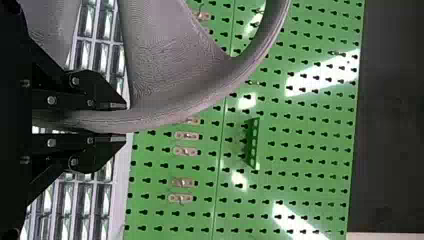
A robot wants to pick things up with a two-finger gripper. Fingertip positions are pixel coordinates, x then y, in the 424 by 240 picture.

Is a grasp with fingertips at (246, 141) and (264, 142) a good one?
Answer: Yes

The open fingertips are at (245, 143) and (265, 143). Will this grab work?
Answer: Yes

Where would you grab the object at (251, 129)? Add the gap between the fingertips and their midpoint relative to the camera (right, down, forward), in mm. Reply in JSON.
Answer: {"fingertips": [[246, 138], [264, 142]], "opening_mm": 62, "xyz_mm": [136, 59, 693]}

